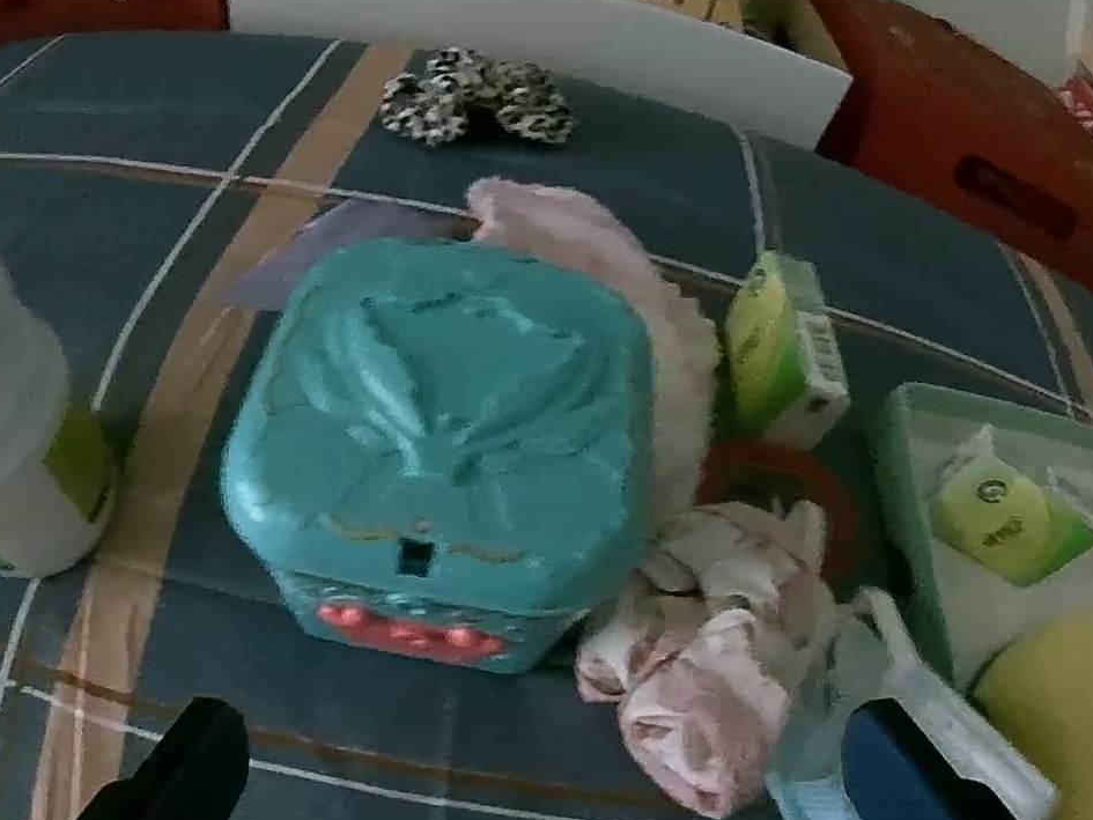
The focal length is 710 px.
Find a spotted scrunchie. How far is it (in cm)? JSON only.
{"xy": [477, 96], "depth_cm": 27.7}
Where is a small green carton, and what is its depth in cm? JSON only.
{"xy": [783, 345], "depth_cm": 22.3}
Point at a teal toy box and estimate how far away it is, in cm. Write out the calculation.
Position in the image: (442, 437)
Edge pixels: (239, 410), (654, 490)
Apparent size = √((654 - 239)² + (490 - 410)²) = 423 px
Actual size ≈ 8.2 cm
Depth = focal length × actual size / apparent size = 710 × 8.2 / 423 = 13.8 cm
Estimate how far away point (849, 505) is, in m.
0.227
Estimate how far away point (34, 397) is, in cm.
13.6
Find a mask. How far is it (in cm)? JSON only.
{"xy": [806, 790], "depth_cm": 15.4}
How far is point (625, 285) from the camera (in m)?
0.243
